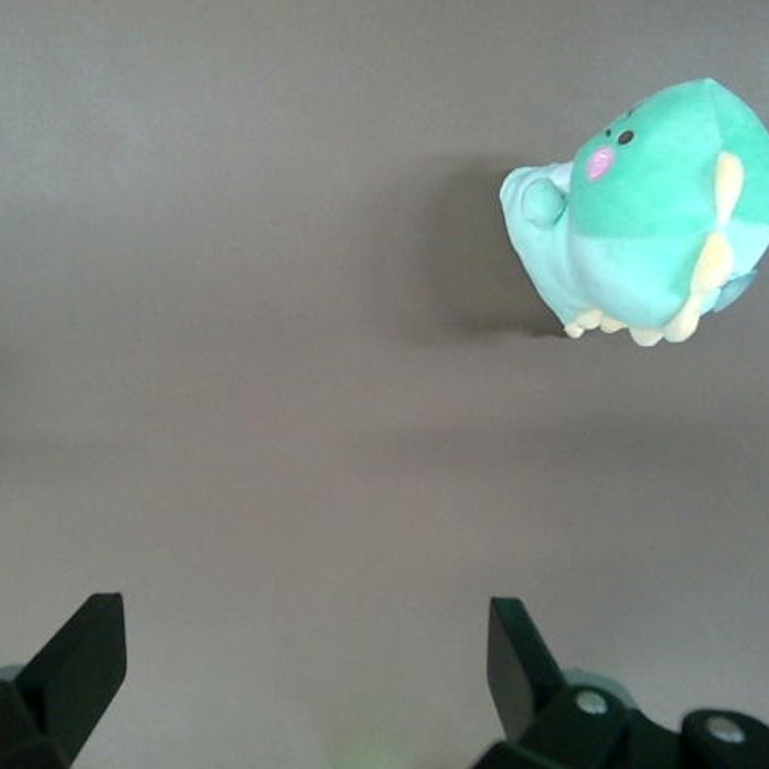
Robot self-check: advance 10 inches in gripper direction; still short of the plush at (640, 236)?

No.

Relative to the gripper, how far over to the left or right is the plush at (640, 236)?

Right: 6.2 inches.

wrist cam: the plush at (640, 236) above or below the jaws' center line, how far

Up: 4.6 inches.

